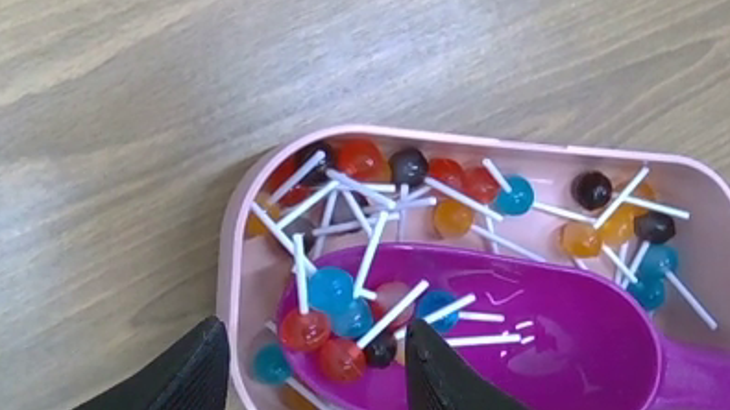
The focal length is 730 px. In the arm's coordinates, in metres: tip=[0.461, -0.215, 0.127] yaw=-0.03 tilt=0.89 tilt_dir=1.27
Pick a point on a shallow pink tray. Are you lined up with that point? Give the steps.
Shallow pink tray: at (714, 241)
Spot straight below the gripper: (244, 295)
Offset right in the picture ≈ 0.183 m
Offset up in the picture ≈ 0.014 m
Picture right, in the arm's axes = (cos(yaw), sin(yaw)) = (cos(-0.03), sin(-0.03)) = (1.000, -0.030)
Picture up, in the arm's axes = (-sin(yaw), cos(yaw)) = (0.030, 1.000)
Move = offset right · picture right + offset up · picture up = 0.183 · (1.000, -0.030) + 0.014 · (0.030, 1.000) = (0.183, 0.009) m
Goal = tip + move = (0.461, -0.215) + (0.183, 0.009) = (0.644, -0.206) m
Distance to move = √(0.183² + 0.009²) = 0.183 m
Lined up (within 0.02 m)? 0.183 ≥ 0.02, so no
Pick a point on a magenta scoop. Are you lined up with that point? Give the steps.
Magenta scoop: at (594, 366)
Spot straight below the gripper: (244, 295)
Offset right in the picture ≈ 0.108 m
Offset up in the picture ≈ -0.025 m
Picture right, in the arm's axes = (cos(yaw), sin(yaw)) = (cos(-0.03), sin(-0.03)) = (1.000, -0.030)
Picture up, in the arm's axes = (-sin(yaw), cos(yaw)) = (0.030, 1.000)
Move = offset right · picture right + offset up · picture up = 0.108 · (1.000, -0.030) + (-0.025) · (0.030, 1.000) = (0.107, -0.028) m
Goal = tip + move = (0.461, -0.215) + (0.107, -0.028) = (0.568, -0.243) m
Distance to move = √(0.107² + (-0.028)²) = 0.111 m
Lined up (within 0.02 m)? 0.111 ≥ 0.02, so no
